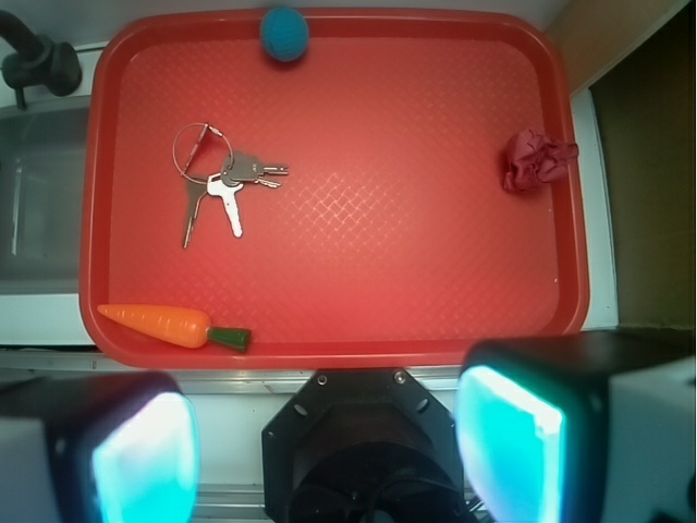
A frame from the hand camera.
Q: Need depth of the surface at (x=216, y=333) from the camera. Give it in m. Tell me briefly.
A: Around 0.279 m.
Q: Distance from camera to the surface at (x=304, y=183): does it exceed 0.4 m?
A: No.
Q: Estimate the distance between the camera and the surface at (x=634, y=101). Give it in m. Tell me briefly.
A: Depth: 0.276 m.
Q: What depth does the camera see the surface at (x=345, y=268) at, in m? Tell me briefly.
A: Estimated at 0.297 m.
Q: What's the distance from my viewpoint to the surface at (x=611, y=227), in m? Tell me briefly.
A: Estimated at 0.309 m.
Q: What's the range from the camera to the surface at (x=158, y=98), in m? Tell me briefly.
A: About 0.305 m from the camera.
